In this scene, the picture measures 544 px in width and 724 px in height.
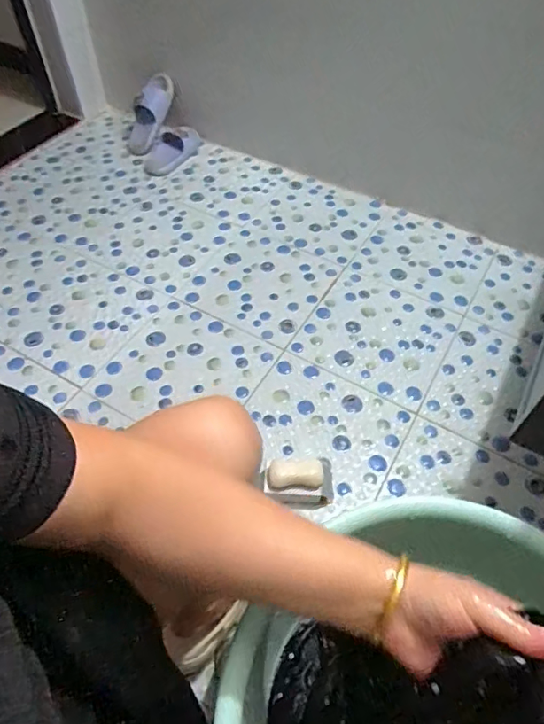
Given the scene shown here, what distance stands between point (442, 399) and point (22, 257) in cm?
103.6

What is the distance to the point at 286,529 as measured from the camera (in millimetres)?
335

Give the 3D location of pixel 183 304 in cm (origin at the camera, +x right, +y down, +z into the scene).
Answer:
(-20.1, -13.1, 114.7)

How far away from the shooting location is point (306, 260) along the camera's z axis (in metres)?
1.23

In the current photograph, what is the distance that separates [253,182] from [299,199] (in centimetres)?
16.4

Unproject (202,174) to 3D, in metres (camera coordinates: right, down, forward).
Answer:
(-0.205, -0.553, 1.483)

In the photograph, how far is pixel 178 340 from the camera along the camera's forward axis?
108.2cm

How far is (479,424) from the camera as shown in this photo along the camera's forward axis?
3.163ft

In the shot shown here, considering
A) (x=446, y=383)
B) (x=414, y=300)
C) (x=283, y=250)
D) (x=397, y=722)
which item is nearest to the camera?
(x=397, y=722)

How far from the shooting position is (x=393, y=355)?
1054 millimetres

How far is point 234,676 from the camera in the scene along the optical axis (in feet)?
1.20

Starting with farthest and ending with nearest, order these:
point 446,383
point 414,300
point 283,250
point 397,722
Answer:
point 283,250 > point 414,300 > point 446,383 > point 397,722

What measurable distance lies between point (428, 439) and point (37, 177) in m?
1.22

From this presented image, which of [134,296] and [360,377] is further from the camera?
[134,296]

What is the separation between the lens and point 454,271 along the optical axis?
1.21 meters

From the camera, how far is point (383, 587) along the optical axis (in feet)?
1.07

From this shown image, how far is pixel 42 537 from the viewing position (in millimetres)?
284

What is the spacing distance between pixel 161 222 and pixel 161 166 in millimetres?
250

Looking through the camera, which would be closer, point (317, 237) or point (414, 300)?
point (414, 300)

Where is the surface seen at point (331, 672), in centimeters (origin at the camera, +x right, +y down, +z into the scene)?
(5.1, 26.6, 43.5)

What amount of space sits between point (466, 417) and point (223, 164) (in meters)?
1.03

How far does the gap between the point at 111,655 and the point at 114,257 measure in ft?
3.41

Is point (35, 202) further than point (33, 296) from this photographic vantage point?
Yes
